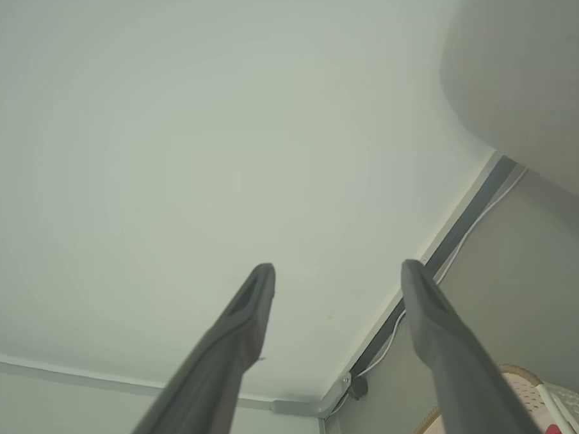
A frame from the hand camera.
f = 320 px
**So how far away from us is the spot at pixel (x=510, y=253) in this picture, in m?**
The camera is 0.547 metres from the spot at pixel (x=510, y=253).

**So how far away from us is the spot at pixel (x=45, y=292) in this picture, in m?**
The camera is 0.726 metres from the spot at pixel (x=45, y=292).

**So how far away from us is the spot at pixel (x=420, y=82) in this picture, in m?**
The camera is 0.539 metres from the spot at pixel (x=420, y=82).

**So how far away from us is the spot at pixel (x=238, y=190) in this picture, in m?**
The camera is 0.631 metres from the spot at pixel (x=238, y=190).

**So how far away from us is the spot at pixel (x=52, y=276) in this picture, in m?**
The camera is 0.706 metres from the spot at pixel (x=52, y=276).

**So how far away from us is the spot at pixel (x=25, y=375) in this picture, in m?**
The camera is 0.817 metres from the spot at pixel (x=25, y=375).

